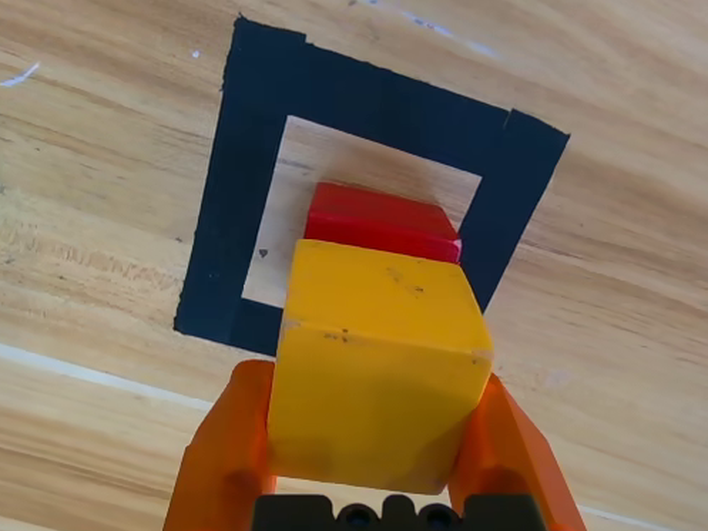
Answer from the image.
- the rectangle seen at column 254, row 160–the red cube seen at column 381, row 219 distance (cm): 5.1
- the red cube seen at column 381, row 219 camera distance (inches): 5.8
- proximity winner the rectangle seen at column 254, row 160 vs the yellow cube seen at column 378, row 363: yellow cube
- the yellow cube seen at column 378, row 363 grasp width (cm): 4.1
